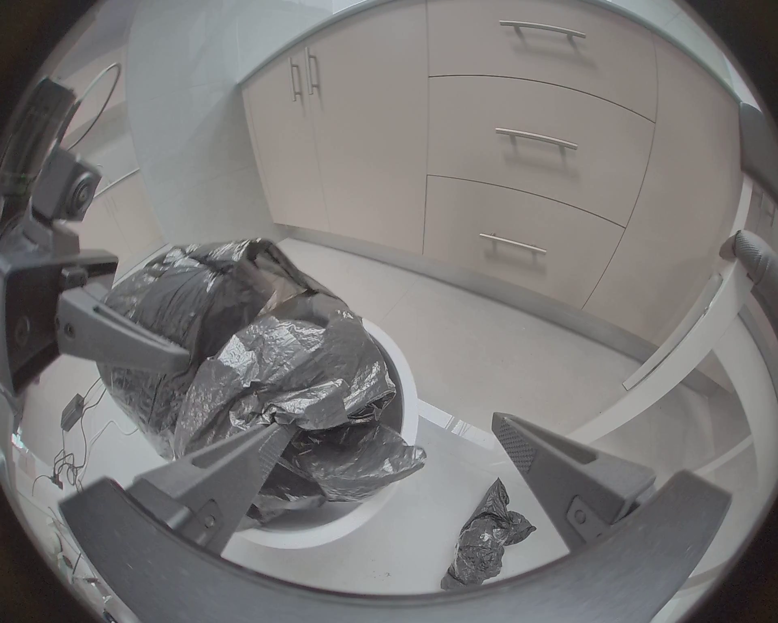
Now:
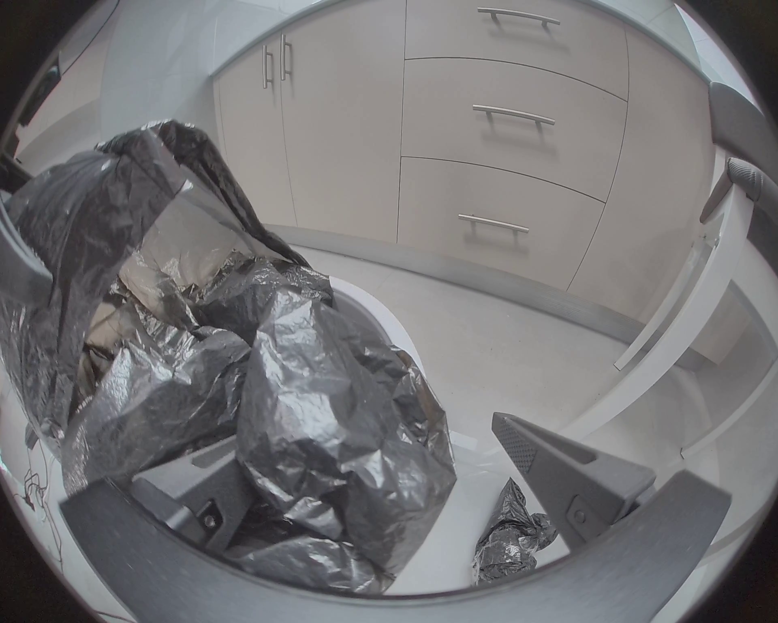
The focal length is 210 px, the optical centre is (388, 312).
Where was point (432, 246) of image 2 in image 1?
[456, 260]
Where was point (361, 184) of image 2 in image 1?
[389, 198]
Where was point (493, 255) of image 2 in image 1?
[512, 271]
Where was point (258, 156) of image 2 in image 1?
[291, 165]
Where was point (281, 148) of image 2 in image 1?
[313, 160]
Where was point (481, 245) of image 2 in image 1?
[501, 261]
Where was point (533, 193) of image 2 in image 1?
[553, 216]
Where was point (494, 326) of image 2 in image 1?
[509, 338]
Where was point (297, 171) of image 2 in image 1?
[330, 182]
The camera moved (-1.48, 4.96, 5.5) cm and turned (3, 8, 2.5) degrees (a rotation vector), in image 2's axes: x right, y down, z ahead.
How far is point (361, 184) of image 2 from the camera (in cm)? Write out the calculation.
Match in image 1: (389, 198)
Lens distortion: too large to triangulate
Depth: about 48.8 cm
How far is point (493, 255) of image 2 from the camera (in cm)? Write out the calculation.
Match in image 1: (512, 271)
Lens distortion: too large to triangulate
Depth: about 46.1 cm
